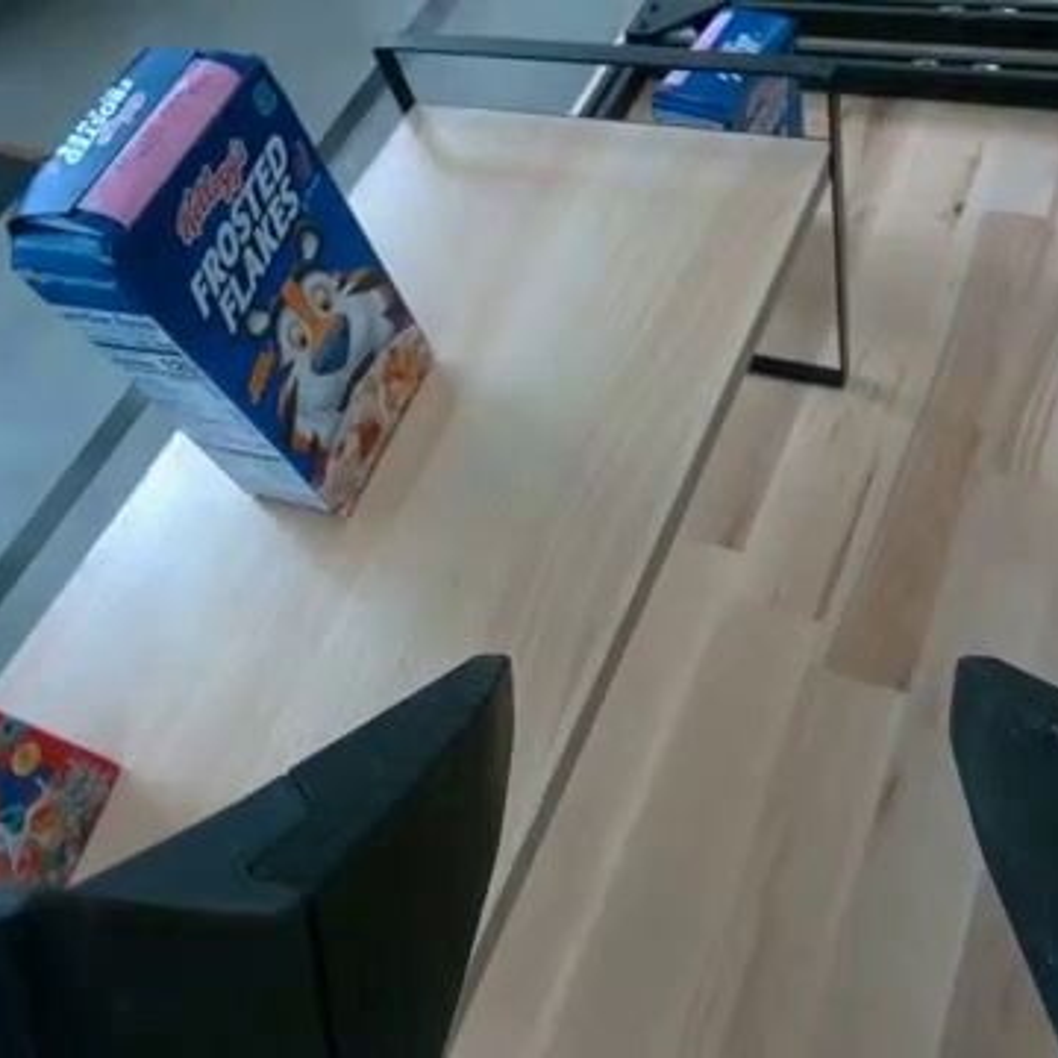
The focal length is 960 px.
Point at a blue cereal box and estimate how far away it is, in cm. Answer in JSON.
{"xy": [192, 248], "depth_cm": 23.7}
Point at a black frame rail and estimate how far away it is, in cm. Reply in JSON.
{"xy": [421, 45], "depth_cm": 40.6}
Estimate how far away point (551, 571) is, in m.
0.292
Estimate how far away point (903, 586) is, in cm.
42.7
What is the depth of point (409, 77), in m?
0.418
